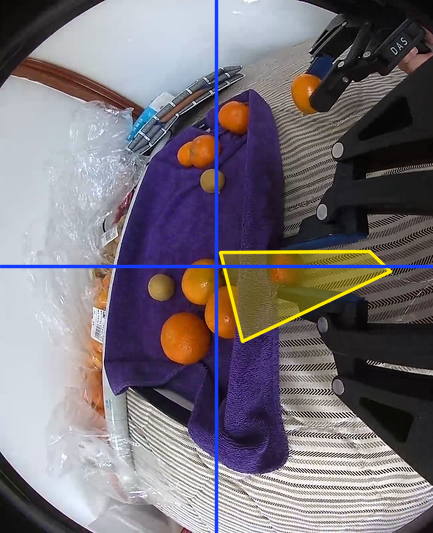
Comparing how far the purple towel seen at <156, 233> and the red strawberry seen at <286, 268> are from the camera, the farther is the purple towel.
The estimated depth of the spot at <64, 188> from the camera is 10.5 inches.
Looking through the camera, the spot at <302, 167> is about 5.8 inches away.
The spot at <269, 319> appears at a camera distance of 4.5 inches.
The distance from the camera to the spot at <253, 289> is 4.3 inches.
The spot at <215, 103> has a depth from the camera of 12.1 inches.
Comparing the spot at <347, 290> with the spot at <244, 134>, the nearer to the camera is the spot at <347, 290>.
